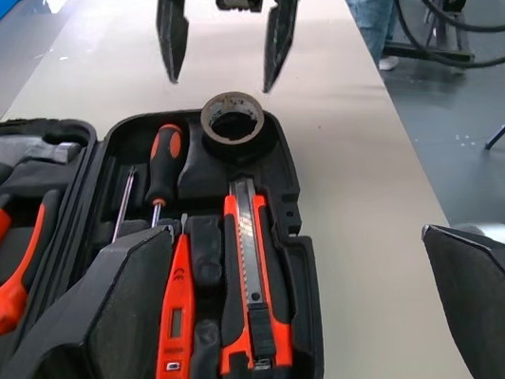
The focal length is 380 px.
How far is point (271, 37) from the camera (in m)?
0.251
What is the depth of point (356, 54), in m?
0.437
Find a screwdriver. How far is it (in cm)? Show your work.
Location: (168, 152)
Endpoints: (150, 173), (178, 177)
Apparent size = sqrt((178 - 150)^2 + (177 - 173)^2) = 28 px
Physical size ≈ 2.0 cm
Depth = focal length * physical size / apparent size = 380 * 2.0 / 28 = 27.1 cm
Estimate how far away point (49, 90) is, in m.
0.396
